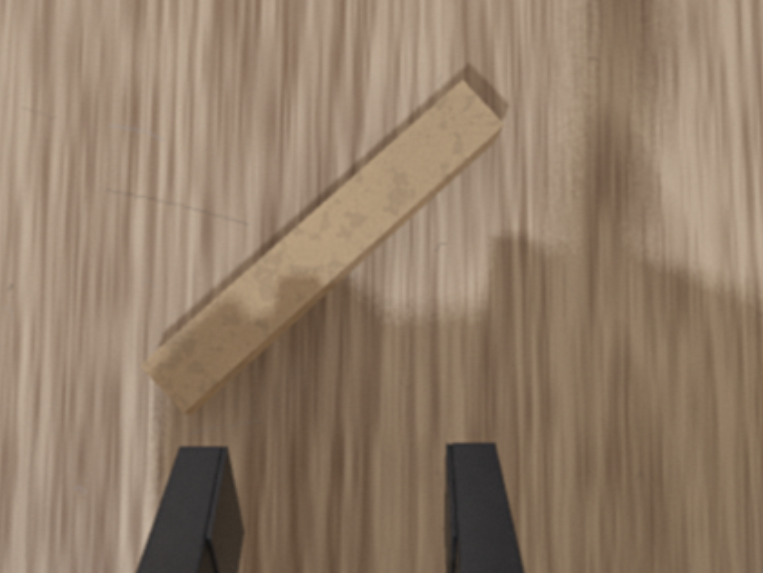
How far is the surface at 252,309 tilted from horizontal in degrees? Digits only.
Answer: 0
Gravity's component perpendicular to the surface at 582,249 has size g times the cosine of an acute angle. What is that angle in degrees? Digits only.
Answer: 0
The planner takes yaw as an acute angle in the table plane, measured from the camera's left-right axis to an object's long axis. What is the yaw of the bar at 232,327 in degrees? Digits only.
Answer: 43
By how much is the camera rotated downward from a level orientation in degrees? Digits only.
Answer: 79
